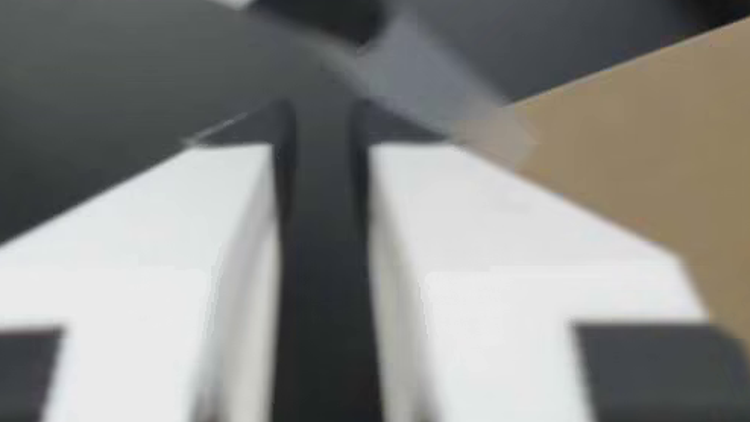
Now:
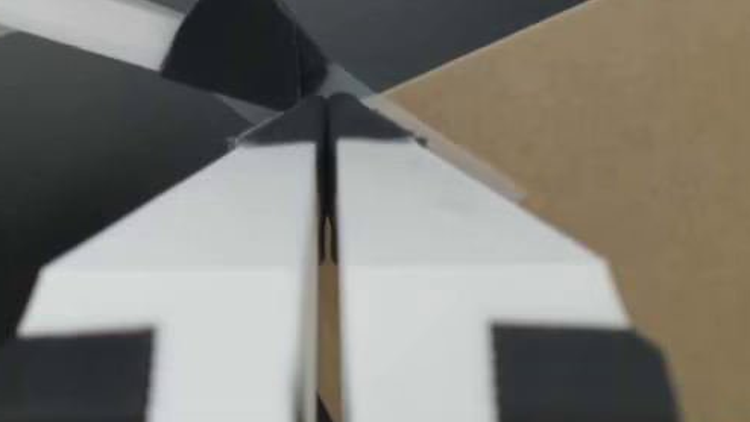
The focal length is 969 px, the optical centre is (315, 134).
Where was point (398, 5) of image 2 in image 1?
[509, 60]
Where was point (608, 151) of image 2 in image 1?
[668, 156]
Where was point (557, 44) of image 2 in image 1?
[635, 82]
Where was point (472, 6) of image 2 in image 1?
[570, 64]
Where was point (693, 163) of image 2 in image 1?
[729, 167]
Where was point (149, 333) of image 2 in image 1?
on the gripper
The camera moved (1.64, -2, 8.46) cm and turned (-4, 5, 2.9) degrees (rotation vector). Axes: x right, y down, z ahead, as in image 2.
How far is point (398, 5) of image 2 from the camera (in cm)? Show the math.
Match in image 1: (509, 60)
Lens distortion: small
Without the rotation = (509, 60) rotated by (4, -5, -2.9) degrees = (418, -15)
Shift in x = 418 - 398 = 20 px
Pixels from centre = 418 - 315 = 103 px
Depth = (focal length · move right - pixels from centre · move ahead) / shift = (969 · 1.64 - 103 · 8.46) / 20 = (1589.16 - 871.38) / 20 = 717.78 / 20 = 35.9 cm
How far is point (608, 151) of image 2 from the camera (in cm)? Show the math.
Match in image 1: (668, 156)
Lens distortion: small
Without the rotation = (668, 156) rotated by (4, -5, -2.9) degrees = (574, 73)
Shift in y = 73 - 151 = -78 px
Pixels from centre = 73 - 134 = -61 px
Depth = (focal length · move down - pixels from centre · move ahead) / shift = (969 · (-2) - (-61) · 8.46) / (-78) = (-1938 - (-516.06)) / (-78) = -1421.94 / (-78) = 18.2 cm
